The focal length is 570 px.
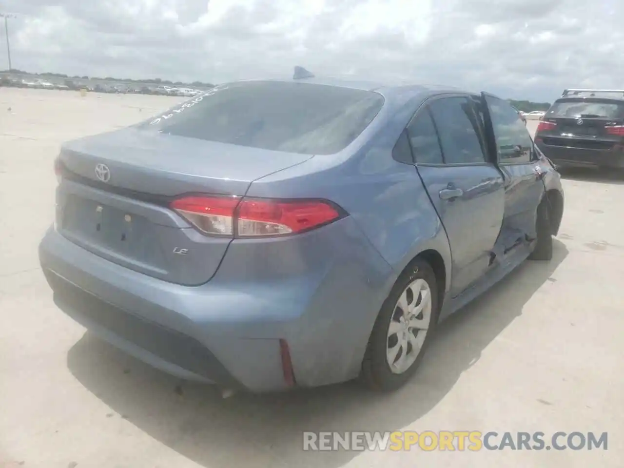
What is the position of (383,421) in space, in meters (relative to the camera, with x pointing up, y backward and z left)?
(-0.90, -2.72, -0.34)

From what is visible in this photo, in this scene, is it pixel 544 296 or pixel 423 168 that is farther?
pixel 544 296

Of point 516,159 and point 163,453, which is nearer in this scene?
point 163,453

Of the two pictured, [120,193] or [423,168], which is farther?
[423,168]

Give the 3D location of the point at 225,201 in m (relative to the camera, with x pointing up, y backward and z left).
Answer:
(0.13, -2.17, 0.33)

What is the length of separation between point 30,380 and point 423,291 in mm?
2058

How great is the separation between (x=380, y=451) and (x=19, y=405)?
1685mm

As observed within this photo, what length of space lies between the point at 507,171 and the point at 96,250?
2852 mm

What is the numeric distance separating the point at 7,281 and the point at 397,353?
9.31 ft

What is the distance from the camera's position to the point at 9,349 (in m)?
3.12

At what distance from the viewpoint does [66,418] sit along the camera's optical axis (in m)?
2.59

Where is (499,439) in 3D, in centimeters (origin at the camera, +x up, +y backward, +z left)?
(-96, -265, -88)

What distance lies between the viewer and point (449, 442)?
2.62 metres

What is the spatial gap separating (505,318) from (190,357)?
8.31 feet

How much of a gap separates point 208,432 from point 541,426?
1591 mm

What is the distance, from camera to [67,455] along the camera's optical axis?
236 centimetres

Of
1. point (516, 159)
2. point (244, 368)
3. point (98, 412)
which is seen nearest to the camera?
point (244, 368)

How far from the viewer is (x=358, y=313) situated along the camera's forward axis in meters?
2.46

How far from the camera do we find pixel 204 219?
2197 millimetres

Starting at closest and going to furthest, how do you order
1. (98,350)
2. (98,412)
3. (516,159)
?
(98,412) → (98,350) → (516,159)

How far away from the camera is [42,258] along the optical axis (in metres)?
2.83

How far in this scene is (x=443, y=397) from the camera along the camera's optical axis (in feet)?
9.70

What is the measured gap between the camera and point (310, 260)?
7.36ft
